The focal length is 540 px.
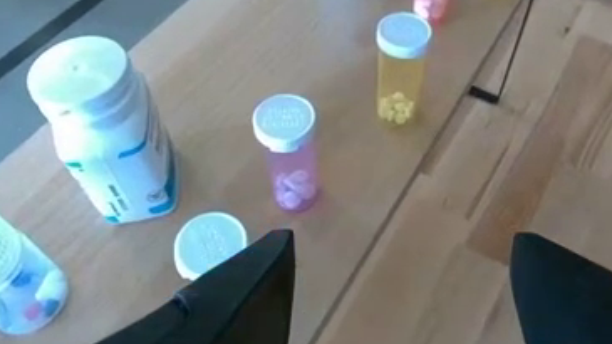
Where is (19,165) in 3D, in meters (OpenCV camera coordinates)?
(-0.151, -0.004, 0.305)

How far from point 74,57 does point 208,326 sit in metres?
0.19

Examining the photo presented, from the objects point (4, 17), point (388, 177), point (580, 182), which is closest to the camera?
point (388, 177)

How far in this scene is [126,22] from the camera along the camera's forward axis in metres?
1.92

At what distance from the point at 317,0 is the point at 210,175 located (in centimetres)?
15.1

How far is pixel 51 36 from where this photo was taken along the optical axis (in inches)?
74.57

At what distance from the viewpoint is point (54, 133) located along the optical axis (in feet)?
0.77

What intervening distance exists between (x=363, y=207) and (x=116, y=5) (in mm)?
1927

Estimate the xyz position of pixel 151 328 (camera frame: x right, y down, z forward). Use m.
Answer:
(-0.018, 0.019, 0.068)

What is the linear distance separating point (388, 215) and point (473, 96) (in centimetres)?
27.4

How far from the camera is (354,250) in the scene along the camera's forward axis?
0.861 ft

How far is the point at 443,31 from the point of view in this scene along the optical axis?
0.34 metres

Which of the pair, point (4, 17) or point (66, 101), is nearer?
point (66, 101)

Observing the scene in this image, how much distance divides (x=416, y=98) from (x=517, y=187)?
199mm

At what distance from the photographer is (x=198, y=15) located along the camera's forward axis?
1.205 feet

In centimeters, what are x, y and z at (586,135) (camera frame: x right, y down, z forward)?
(25.4, -3.3, 46.7)

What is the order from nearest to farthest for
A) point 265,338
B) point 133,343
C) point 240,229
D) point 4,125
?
1. point 133,343
2. point 265,338
3. point 240,229
4. point 4,125

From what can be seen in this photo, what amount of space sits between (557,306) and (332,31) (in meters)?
0.29

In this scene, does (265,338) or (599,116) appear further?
(599,116)

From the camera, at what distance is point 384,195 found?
0.28 metres

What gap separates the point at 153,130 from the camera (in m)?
0.25

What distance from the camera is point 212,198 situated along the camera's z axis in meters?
0.29

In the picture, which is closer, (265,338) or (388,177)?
(265,338)
